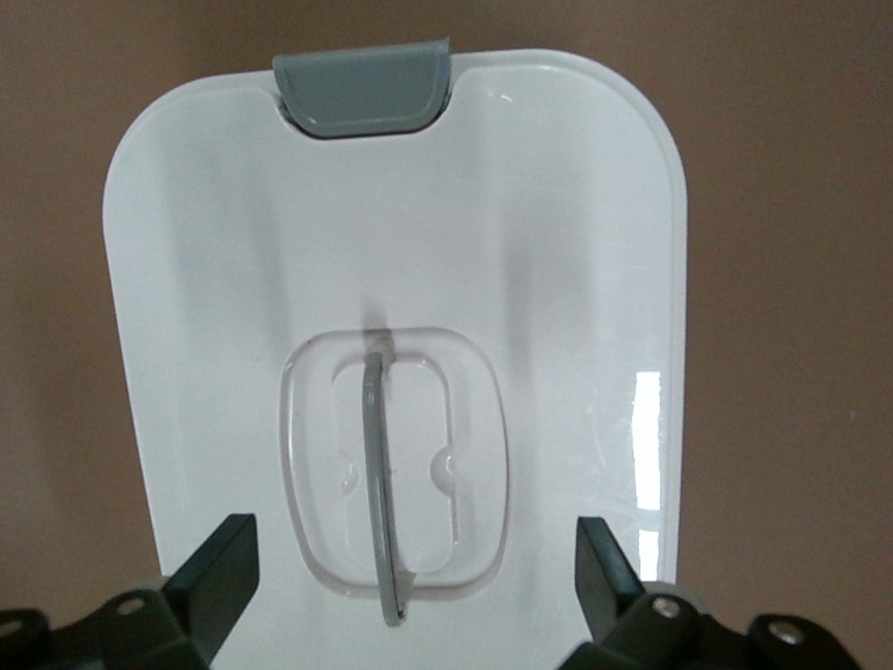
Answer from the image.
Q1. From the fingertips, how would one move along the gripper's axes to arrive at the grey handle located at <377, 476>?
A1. left: 1.9 cm, up: 0.4 cm and forward: 5.2 cm

